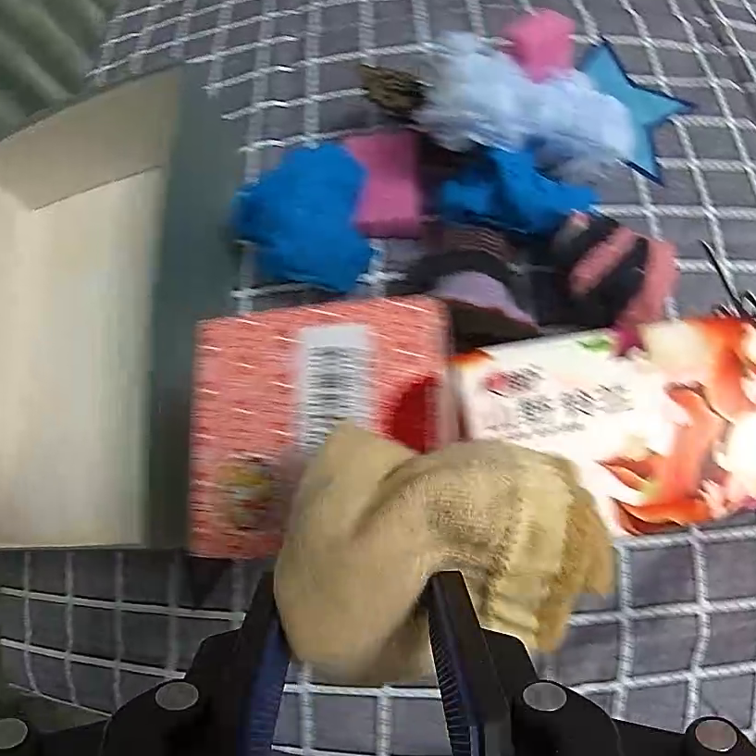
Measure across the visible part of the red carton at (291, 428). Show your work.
Actual span ≈ 8.0 cm
Edges: (190, 431), (446, 424)
Span in the image = √((446 - 190)² + (431 - 424)²) = 256 px
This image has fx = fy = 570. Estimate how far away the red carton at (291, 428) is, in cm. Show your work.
Distance = focal length · actual span / span in the image = 570 · 8.0 / 256 = 17.8 cm
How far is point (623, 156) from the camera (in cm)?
28.2
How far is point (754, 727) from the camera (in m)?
0.231
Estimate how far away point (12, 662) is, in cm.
33.8
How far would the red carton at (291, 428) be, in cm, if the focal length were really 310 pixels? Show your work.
Distance = focal length · actual span / span in the image = 310 · 8.0 / 256 = 9.7 cm
